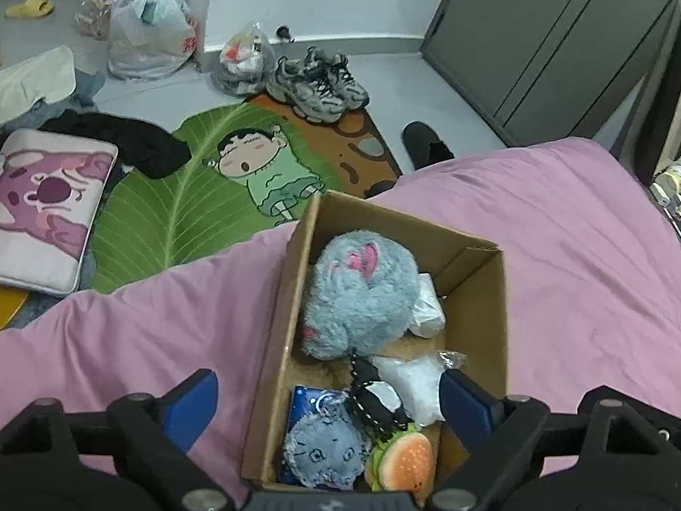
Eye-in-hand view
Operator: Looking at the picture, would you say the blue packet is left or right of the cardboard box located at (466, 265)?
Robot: left
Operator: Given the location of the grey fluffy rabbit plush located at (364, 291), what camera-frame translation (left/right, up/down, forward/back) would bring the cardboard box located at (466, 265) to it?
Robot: 8.7cm left, 1.9cm down, 4.3cm back
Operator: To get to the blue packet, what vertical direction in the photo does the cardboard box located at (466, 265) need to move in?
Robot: down
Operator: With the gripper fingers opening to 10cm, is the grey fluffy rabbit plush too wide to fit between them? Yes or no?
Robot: no
